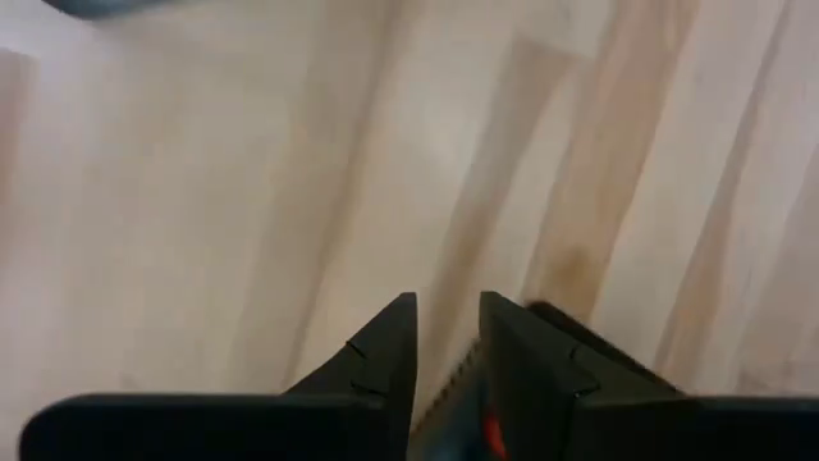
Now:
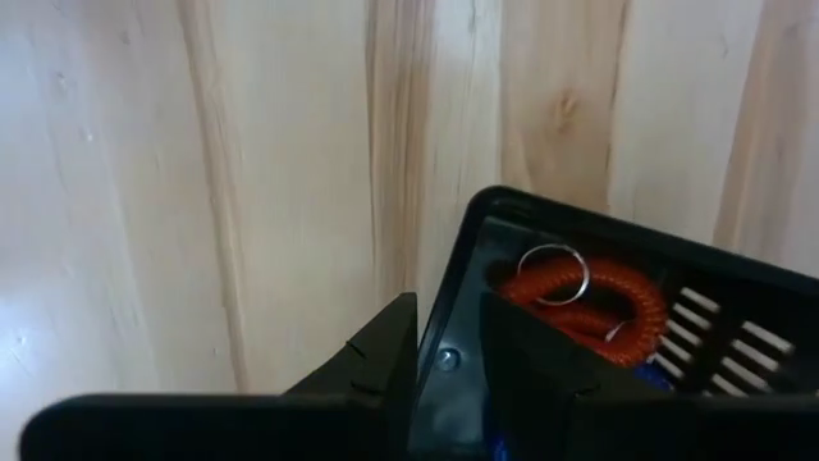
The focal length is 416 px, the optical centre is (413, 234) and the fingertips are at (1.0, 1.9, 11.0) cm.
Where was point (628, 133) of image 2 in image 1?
[612, 283]
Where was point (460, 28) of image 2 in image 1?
[523, 203]
